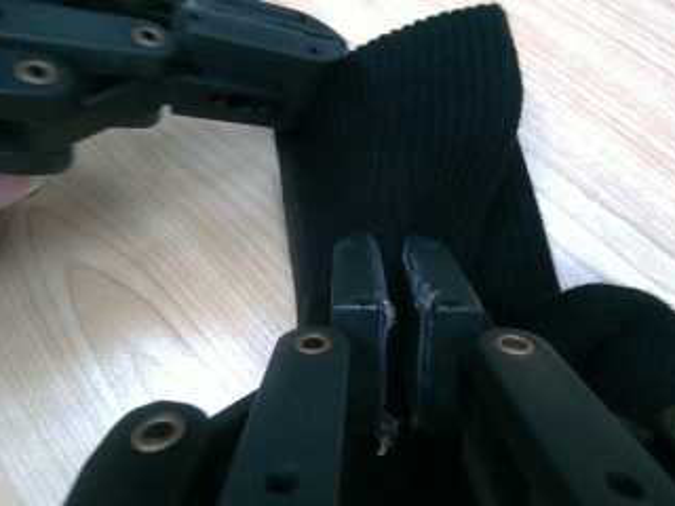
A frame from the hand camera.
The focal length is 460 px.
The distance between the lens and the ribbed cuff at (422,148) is 4 inches.
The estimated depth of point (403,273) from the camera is 4 inches.
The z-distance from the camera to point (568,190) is 5 inches.
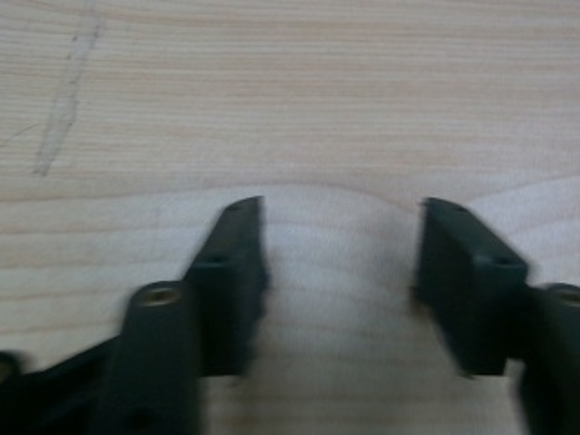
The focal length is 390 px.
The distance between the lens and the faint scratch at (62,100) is 6 inches.
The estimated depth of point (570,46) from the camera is 6 inches.
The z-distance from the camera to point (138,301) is 3 inches.
